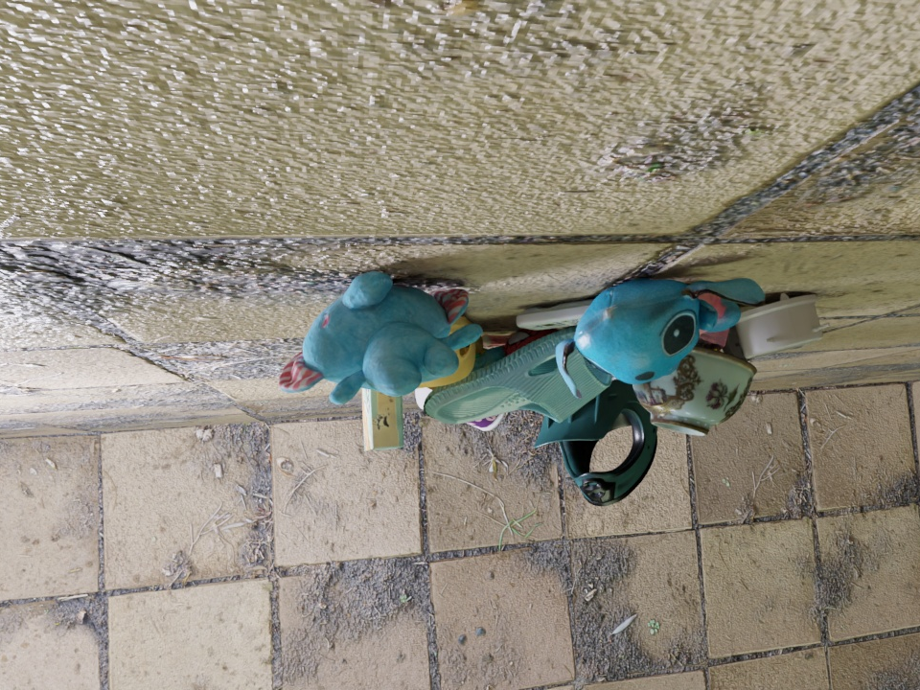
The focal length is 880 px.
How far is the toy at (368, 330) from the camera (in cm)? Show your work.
Endpoints: (304, 337), (480, 337)
Real size ≈ 14.8 cm
Apparent size = 480 - 304 = 176 px
Distance = focal length * real size / apparent size = 880 * 14.8 / 176 = 74.0 cm
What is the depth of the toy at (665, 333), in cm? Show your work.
Endpoints: (615, 379), (746, 278)
Real size ≈ 16.3 cm
Apparent size = sqrt((746 - 615)^2 + (379 - 278)^2) = 165 px
Distance = focal length * real size / apparent size = 880 * 16.3 / 165 = 86.9 cm
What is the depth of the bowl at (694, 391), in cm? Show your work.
Endpoints: (651, 422), (749, 363)
Real size ≈ 14.2 cm
Apparent size = sqrt((749 - 651)^2 + (422 - 363)^2) = 114 px
Distance = focal length * real size / apparent size = 880 * 14.2 / 114 = 109.6 cm
